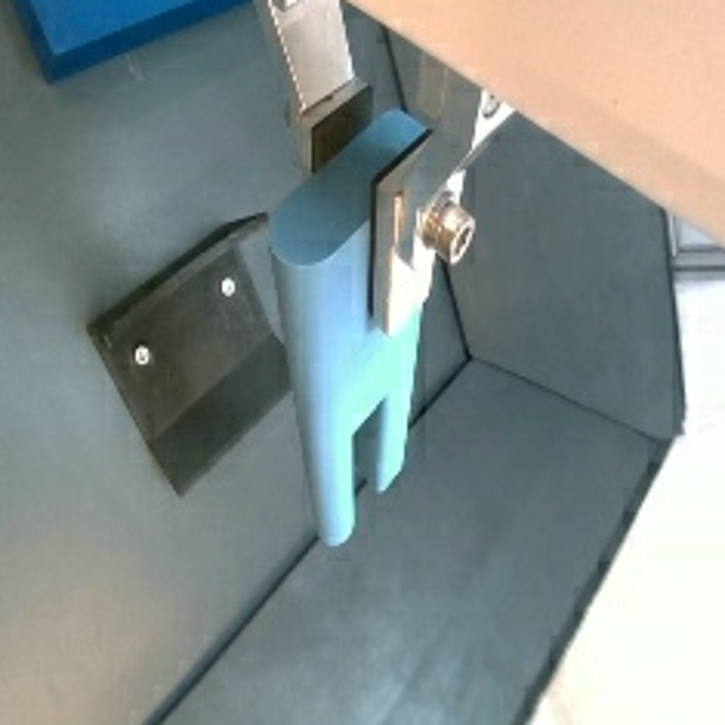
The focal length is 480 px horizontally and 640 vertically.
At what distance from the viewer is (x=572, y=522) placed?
0.497 m

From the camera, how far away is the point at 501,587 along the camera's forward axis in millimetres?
458

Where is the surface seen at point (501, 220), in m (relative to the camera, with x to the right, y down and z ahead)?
(0.142, -0.109, 0.499)

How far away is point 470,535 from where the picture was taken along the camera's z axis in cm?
47.3

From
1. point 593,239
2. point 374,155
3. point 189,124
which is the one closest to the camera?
point 374,155

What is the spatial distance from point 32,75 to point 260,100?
0.160 m

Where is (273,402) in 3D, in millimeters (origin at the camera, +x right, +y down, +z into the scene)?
(-70, 24, 375)

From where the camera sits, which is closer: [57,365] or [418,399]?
[57,365]

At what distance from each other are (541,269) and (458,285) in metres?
0.086

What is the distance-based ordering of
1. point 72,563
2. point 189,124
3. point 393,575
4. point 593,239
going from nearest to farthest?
point 72,563, point 189,124, point 393,575, point 593,239

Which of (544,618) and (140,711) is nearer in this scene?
(140,711)

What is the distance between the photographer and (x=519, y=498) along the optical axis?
1.635 feet

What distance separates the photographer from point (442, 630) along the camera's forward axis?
433 millimetres

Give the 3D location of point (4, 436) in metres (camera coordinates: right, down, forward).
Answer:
(-0.231, 0.036, 0.299)

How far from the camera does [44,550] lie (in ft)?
1.041

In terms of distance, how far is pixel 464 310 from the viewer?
540 mm

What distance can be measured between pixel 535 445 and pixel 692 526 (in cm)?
20.6

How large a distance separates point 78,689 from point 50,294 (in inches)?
8.40

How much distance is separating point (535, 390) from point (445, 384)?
0.103m

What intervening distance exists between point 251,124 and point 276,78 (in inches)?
1.51

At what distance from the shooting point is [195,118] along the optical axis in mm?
359

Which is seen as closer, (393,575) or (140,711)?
(140,711)

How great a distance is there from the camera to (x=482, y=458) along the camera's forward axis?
0.509m
